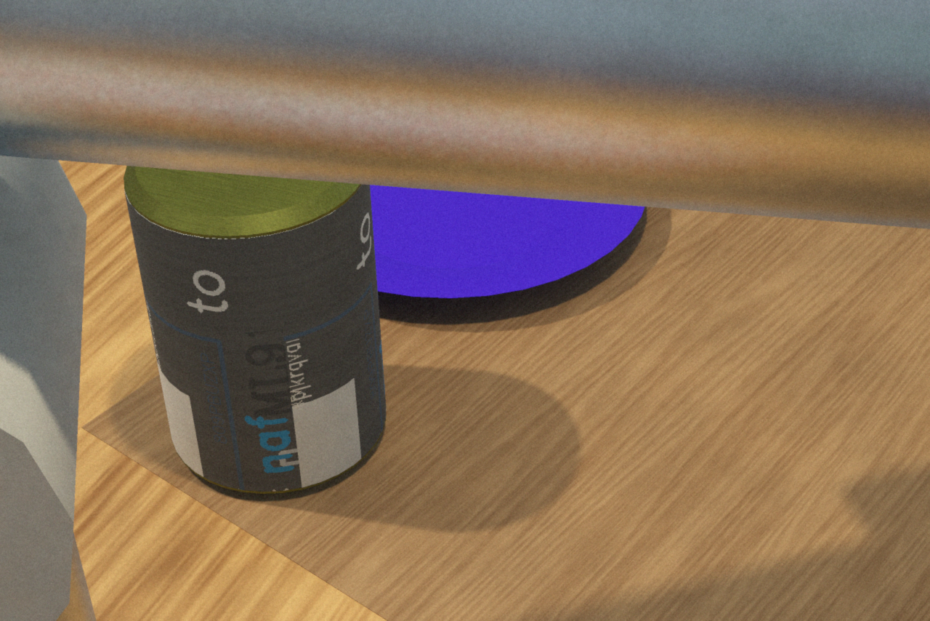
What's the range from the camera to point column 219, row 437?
47.8cm
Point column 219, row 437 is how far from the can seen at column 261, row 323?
5.1cm
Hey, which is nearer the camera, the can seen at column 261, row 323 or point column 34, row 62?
Point column 34, row 62
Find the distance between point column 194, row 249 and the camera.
43.3cm
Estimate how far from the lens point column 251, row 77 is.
23.6cm
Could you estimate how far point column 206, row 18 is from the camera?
23.0cm
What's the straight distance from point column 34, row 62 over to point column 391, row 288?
33.6cm
